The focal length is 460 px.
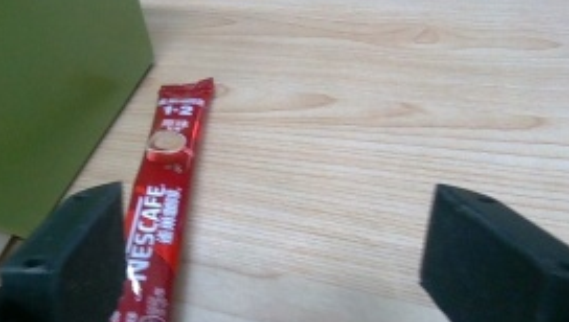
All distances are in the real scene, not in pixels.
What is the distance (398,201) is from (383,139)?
3.3cm

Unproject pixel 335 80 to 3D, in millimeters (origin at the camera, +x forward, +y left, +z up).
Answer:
(223, -23, 38)

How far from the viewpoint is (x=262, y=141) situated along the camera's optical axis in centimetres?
19.6

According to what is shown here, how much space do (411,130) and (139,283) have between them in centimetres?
12.5

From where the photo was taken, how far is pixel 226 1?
286 millimetres

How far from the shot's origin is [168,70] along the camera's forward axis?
0.775 ft

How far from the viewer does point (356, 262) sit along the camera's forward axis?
0.501 feet

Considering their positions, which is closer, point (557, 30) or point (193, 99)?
point (193, 99)

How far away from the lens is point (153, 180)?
16.4 cm

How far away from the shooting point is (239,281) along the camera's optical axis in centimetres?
14.8

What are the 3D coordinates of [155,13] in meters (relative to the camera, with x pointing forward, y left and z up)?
(0.281, 0.080, 0.091)

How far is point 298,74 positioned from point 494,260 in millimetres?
162

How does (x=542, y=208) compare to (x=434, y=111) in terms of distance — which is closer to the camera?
(x=542, y=208)

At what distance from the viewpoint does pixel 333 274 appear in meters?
0.150

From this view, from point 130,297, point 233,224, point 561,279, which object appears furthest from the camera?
point 233,224

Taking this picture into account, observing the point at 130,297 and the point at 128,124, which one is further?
the point at 128,124

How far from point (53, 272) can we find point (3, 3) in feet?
0.369

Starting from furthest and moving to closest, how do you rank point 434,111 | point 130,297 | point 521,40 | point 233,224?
point 521,40 > point 434,111 > point 233,224 > point 130,297

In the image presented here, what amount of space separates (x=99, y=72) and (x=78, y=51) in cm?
1.7

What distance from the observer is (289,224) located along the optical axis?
164 millimetres

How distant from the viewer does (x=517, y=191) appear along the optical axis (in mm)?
172

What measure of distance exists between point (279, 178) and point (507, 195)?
8.2 cm

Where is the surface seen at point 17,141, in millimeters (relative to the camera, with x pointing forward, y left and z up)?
(147, 92, 7)
